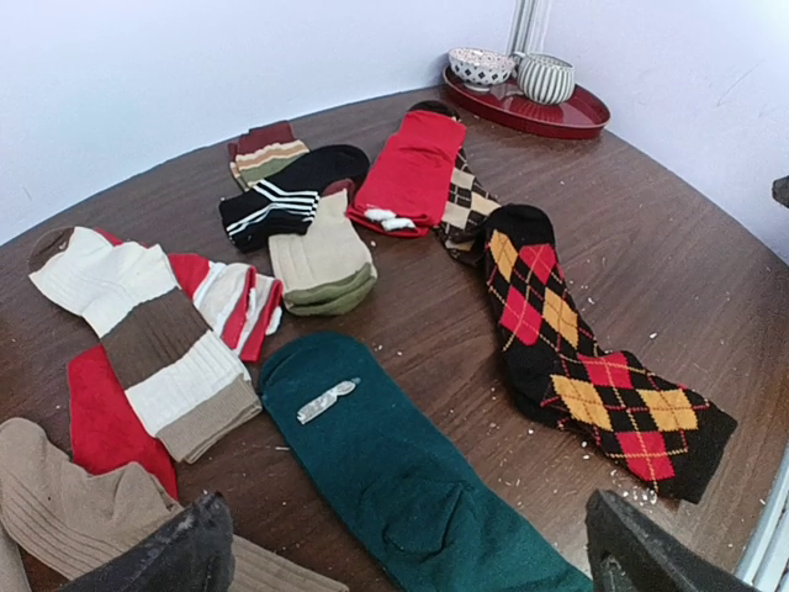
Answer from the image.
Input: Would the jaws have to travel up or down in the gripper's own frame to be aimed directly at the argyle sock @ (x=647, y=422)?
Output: Down.
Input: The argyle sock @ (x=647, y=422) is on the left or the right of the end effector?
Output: Right.
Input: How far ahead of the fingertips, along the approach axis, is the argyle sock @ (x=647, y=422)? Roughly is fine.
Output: About 14 centimetres.
